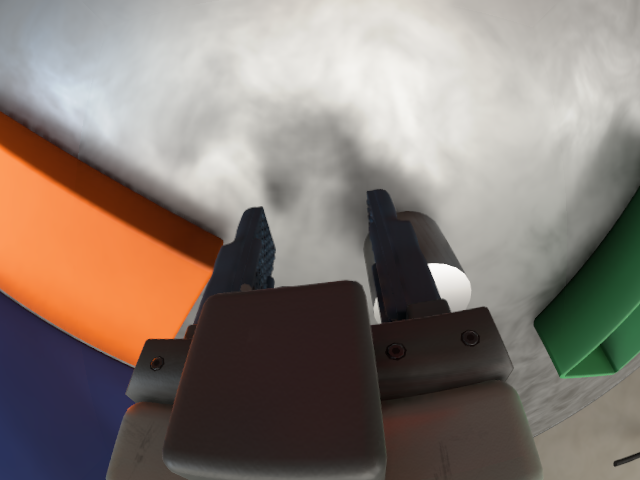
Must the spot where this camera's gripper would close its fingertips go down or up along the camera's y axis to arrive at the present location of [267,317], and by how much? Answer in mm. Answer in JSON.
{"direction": "down", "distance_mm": 22}

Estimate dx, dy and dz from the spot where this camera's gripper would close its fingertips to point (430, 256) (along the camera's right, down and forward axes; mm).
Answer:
(53, 17, -16)

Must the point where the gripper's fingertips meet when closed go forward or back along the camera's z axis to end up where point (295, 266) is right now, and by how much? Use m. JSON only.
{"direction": "forward", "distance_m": 0.046}

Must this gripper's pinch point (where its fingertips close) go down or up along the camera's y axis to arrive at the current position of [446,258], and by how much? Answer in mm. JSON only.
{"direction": "down", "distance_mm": 18}

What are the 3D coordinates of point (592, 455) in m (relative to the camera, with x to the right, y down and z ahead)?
(3.385, 2.677, 2.174)

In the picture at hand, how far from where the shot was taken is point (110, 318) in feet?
0.628

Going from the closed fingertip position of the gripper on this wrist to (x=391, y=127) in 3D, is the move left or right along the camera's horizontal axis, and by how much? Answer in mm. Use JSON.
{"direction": "right", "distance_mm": 37}

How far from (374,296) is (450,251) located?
1.82 inches

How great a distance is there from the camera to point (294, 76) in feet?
0.440

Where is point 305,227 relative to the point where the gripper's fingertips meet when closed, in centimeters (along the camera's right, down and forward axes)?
(-0.8, 0.2, 2.8)

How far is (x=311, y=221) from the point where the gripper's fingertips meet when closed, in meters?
0.026

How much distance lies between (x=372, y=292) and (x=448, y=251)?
4.4 centimetres

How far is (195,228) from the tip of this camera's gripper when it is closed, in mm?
76

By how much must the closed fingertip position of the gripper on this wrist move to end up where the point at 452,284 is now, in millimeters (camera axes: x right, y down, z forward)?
(66, 31, -14)

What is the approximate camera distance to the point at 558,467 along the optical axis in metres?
2.468

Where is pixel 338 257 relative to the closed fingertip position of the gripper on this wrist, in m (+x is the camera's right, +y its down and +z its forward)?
(0.013, 0.021, 0.043)

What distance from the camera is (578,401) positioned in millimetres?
508

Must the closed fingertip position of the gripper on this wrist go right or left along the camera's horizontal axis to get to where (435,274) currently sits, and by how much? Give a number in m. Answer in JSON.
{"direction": "right", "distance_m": 0.055}

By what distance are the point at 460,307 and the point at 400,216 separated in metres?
0.062

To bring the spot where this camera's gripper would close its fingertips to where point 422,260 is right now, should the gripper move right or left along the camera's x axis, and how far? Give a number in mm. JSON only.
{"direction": "right", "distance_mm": 35}
